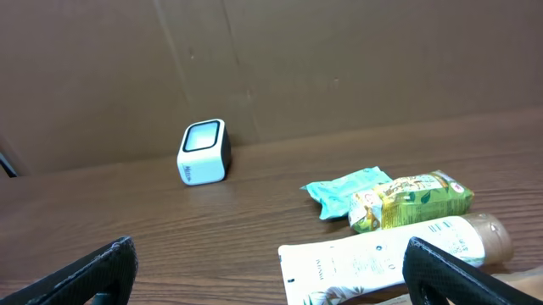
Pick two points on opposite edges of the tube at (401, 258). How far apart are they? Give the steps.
Actual size ≈ 21.1 cm
Edges: (283, 279), (510, 239)
Apparent size = √((510 − 283)² + (279 − 239)²) = 230 px
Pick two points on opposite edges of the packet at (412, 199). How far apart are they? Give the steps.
Actual size ≈ 13.5 cm
Edges: (349, 211), (468, 189)
Apparent size = √((468 − 349)² + (211 − 189)²) = 121 px
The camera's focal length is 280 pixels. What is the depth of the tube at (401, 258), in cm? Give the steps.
Distance from the camera = focal length × actual size / apparent size = 280 × 21.1 / 230 = 25.7 cm
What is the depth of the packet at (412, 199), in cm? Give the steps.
Distance from the camera = focal length × actual size / apparent size = 280 × 13.5 / 121 = 31.2 cm
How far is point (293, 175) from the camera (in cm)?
49.1
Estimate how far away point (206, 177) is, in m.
0.54
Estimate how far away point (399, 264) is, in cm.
25.0
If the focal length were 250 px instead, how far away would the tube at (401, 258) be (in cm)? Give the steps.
Distance from the camera = focal length × actual size / apparent size = 250 × 21.1 / 230 = 22.9 cm
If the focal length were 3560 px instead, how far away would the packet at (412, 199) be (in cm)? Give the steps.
Distance from the camera = focal length × actual size / apparent size = 3560 × 13.5 / 121 = 397.2 cm
